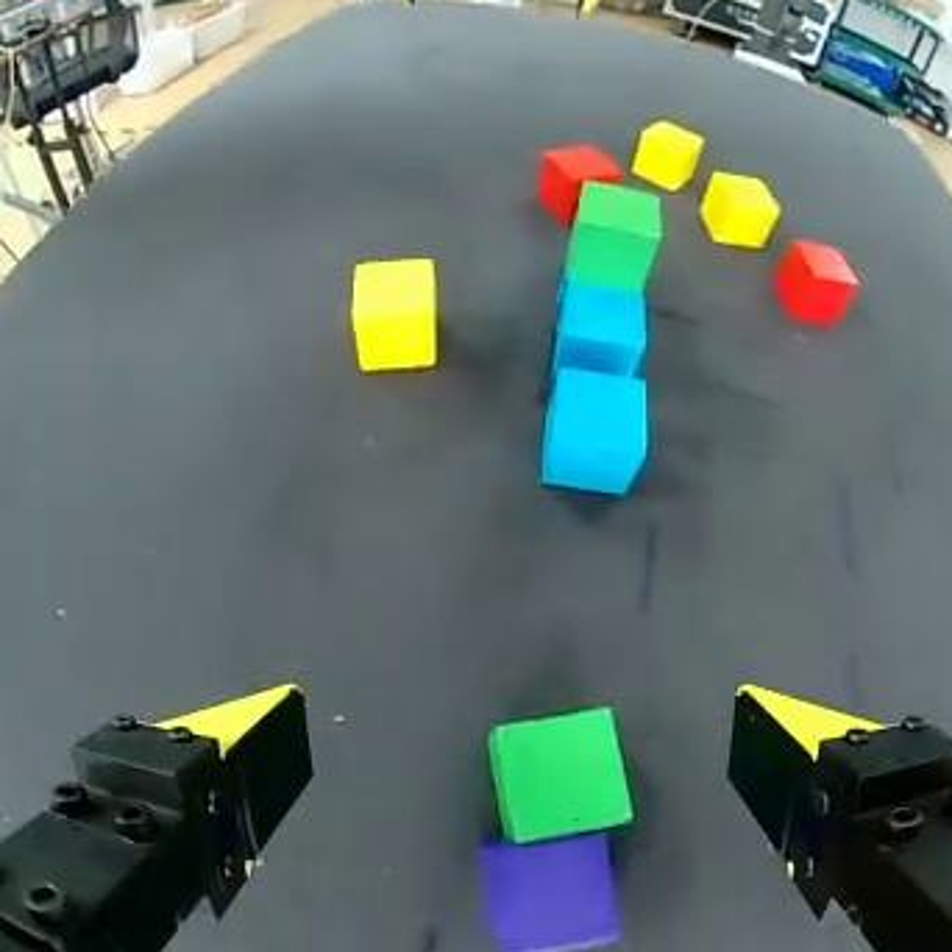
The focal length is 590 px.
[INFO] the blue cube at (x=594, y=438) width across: 3.3 cm
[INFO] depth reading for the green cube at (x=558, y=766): 13.2 cm
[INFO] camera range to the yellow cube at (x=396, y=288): 20.2 cm
